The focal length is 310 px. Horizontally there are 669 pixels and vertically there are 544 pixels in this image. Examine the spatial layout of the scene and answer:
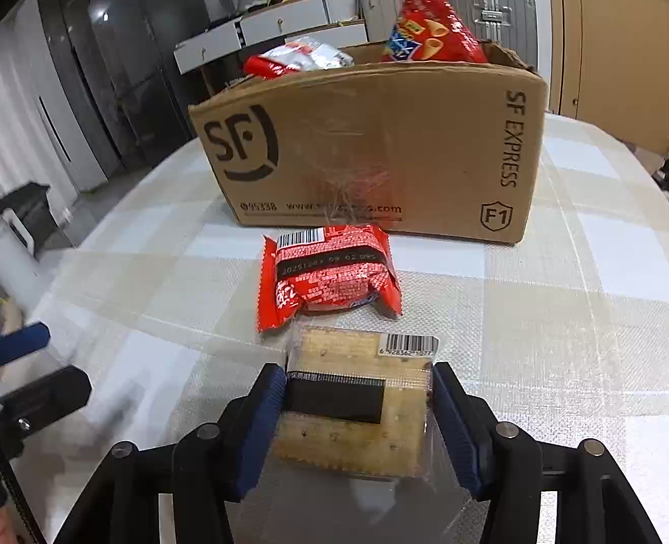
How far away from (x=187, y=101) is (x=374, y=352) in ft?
6.87

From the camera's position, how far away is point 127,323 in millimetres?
211

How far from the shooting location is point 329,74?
131mm

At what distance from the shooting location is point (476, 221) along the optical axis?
0.17 metres

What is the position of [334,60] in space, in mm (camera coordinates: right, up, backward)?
(-3, 169, -207)

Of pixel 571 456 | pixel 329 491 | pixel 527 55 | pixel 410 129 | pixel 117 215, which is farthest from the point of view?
pixel 527 55

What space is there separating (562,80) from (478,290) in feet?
6.65

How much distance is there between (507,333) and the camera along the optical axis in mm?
144

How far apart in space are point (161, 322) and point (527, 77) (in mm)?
263

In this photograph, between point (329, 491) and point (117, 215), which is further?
point (117, 215)

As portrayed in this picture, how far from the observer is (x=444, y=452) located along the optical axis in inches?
4.34

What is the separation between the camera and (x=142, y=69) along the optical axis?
1426 millimetres

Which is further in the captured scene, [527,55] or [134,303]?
[527,55]

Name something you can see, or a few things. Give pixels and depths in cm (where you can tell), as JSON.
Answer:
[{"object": "small red snack pack", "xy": [331, 273], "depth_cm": 16.0}, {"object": "clear-wrapped cracker pack", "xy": [357, 400]}, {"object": "cardboard SF box", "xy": [382, 156], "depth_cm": 15.5}]

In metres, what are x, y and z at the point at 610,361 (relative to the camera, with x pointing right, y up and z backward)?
(0.150, -0.046, -0.114)

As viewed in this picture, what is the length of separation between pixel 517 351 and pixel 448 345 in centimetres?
3.8

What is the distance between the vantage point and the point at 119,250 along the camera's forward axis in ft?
0.96

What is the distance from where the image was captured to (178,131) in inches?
69.83
